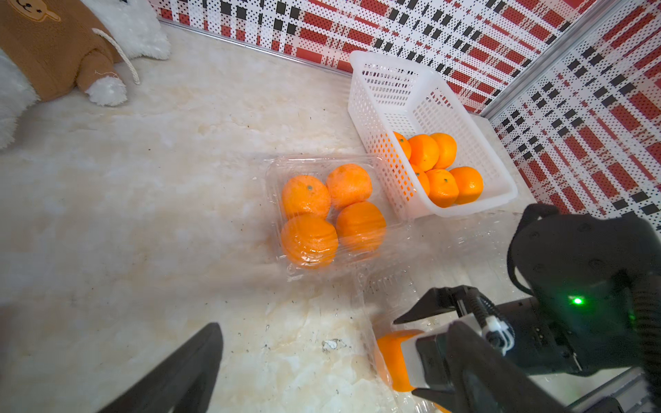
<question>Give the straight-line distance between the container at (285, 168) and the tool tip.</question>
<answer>325 millimetres.</answer>
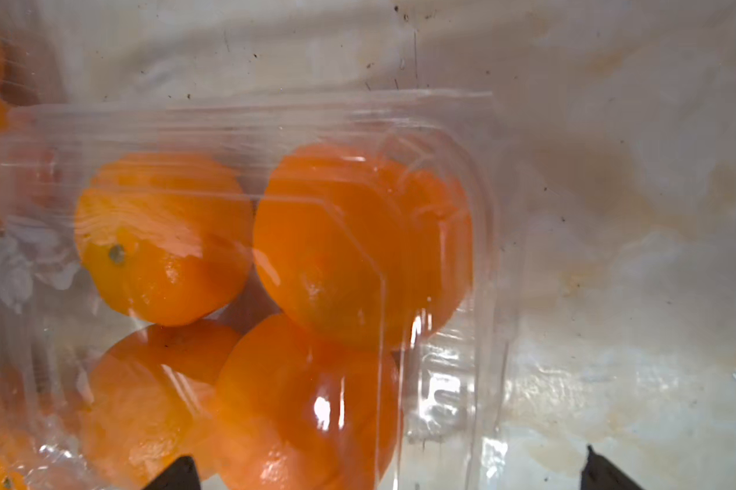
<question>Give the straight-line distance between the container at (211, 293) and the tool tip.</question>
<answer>118 millimetres.</answer>
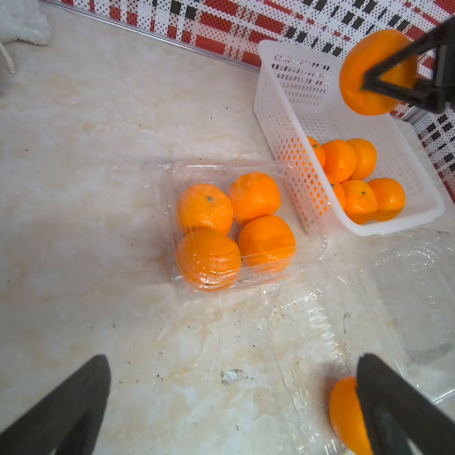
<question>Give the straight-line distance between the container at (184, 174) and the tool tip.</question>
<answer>318 millimetres.</answer>
